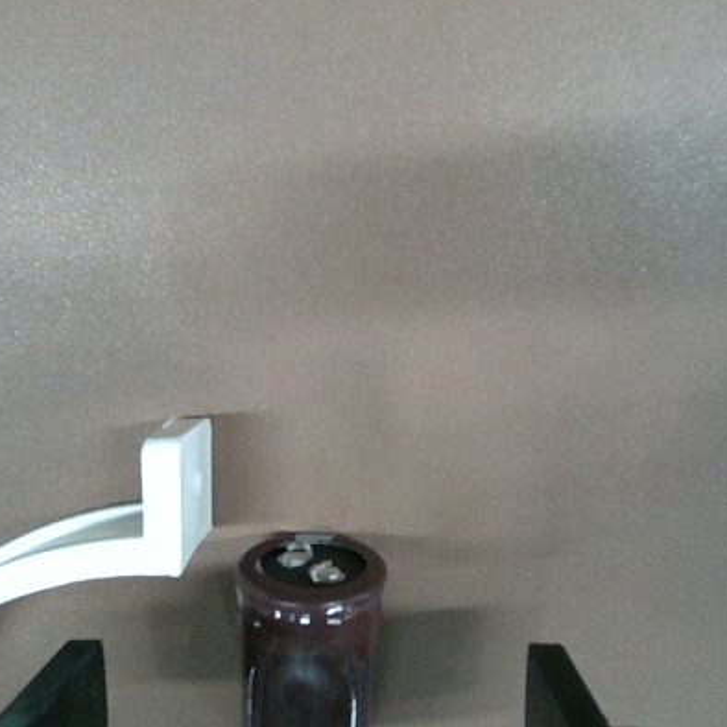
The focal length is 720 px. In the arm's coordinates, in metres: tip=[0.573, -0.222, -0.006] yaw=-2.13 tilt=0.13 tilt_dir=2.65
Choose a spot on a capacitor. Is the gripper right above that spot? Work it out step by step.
Capacitor: at (310, 698)
Going straight down, the gripper lands at: (315, 682)
Offset right in the picture ≈ 0.000 m
Offset up in the picture ≈ 0.014 m (measured in the arm's xy plane; from this camera angle, the point appears below the landing spot)
Picture right, in the arm's axes = (cos(yaw), sin(yaw)) = (cos(-2.13), sin(-2.13)) = (-0.531, -0.848)
Picture up, in the arm's axes = (-sin(yaw), cos(yaw)) = (0.848, -0.531)
Move = offset right × picture right + offset up × picture up = 0.000 × (-0.531, -0.848) + 0.014 × (0.848, -0.531) = (0.012, -0.007) m
Goal = tip + move = (0.573, -0.222) + (0.012, -0.007) = (0.585, -0.229) m
Length of the move = √(0.012² + (-0.007)²) = 0.014 m
Lined up (within 0.02 m)? 0.014 < 0.02, so yes
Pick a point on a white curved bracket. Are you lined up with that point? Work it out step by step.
White curved bracket: at (39, 563)
Going straight down, the gripper lands at: (315, 682)
Offset right in the picture ≈ -0.048 m
Offset up in the picture ≈ 0.042 m
Picture right, in the arm's axes = (cos(yaw), sin(yaw)) = (cos(-2.13), sin(-2.13)) = (-0.531, -0.848)
Picture up, in the arm's axes = (-sin(yaw), cos(yaw)) = (0.848, -0.531)
Move = offset right × picture right + offset up × picture up = -0.048 × (-0.531, -0.848) + 0.042 × (0.848, -0.531) = (0.061, 0.018) m
Goal = tip + move = (0.573, -0.222) + (0.061, 0.018) = (0.634, -0.204) m
Length of the move = √(0.061² + 0.018²) = 0.064 m
Lined up (within 0.02 m)? 0.064 ≥ 0.02, so no
